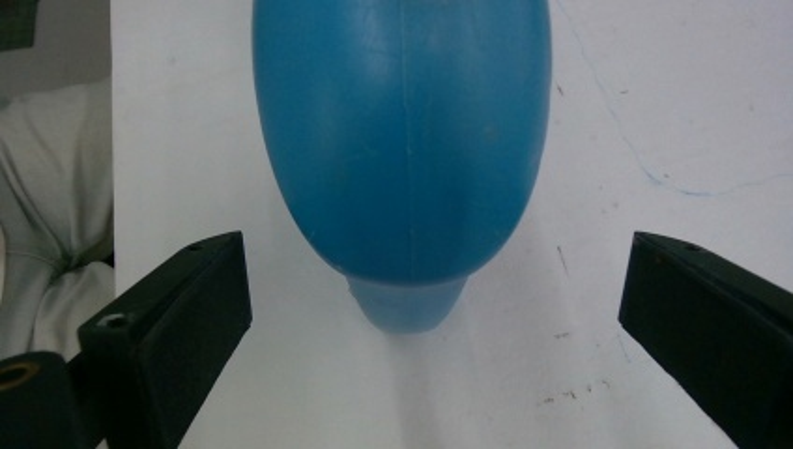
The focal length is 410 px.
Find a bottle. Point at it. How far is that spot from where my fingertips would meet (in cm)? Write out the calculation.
Where the fingertips would meet: pixel (428, 247), depth ≈ 11.2 cm
Bottle: pixel (403, 83), depth ≈ 5.8 cm
Ahead = object depth - fingertip depth = 5.8 - 11.2 = -5.4 cm
Right of the fingertips ≈ -0.8 cm
Down from the fingertips ≈ -2.6 cm
Distance = √(ahead² + right² + down²) = √((-5.4)² + (-0.8)² + (-2.6)²) = 6.0 cm
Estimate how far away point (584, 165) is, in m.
0.23
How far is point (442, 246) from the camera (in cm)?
6.9
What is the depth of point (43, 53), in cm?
109.1
